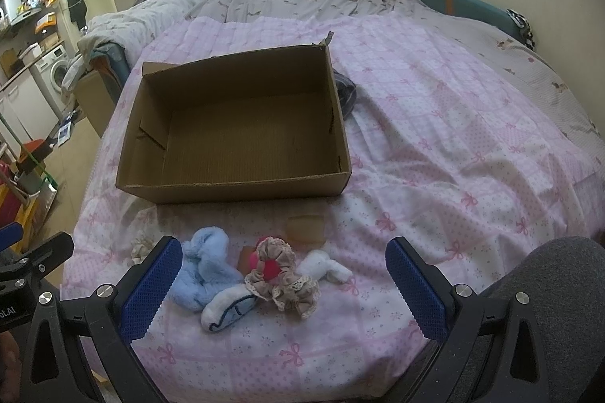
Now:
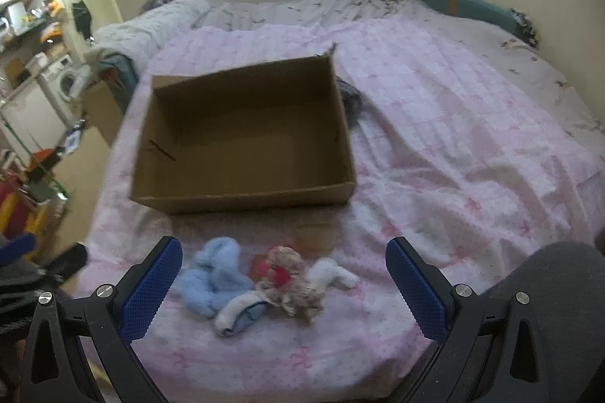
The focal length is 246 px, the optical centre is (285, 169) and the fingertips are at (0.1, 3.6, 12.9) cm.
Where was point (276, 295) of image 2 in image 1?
[266, 289]
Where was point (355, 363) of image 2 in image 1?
[348, 361]
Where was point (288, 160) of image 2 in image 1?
[280, 150]
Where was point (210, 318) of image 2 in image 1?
[196, 312]
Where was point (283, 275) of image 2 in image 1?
[274, 267]
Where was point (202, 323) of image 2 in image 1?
[189, 318]
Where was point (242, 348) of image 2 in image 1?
[230, 345]
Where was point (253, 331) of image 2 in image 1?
[242, 327]
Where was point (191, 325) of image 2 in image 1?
[177, 319]
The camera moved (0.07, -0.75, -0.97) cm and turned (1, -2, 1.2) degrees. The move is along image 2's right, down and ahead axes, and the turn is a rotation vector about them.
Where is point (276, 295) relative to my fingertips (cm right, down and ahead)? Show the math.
Same point in image 1: (266, 289)
Lens distortion: too large to triangulate
Depth by eye ≈ 21.7 cm
Right of the camera ≈ -0.8 cm
Down from the camera ≈ 12.3 cm
From the fingertips = (right, down, depth) - fingertips = (-0.8, 12.3, 21.7) - (0.1, 3.6, 12.9) = (-0.9, 8.7, 8.8) cm
Between the fingers? no
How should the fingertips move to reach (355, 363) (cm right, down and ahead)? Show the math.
Same point in image 1: (348, 361)
Lens distortion: too large to triangulate
Depth by eye ≈ 17.3 cm
Right of the camera ≈ 6.7 cm
Down from the camera ≈ 18.6 cm
From the fingertips = (right, down, depth) - fingertips = (6.7, 18.6, 17.3) - (0.1, 3.6, 12.9) = (6.6, 15.0, 4.4) cm
Between the fingers? no
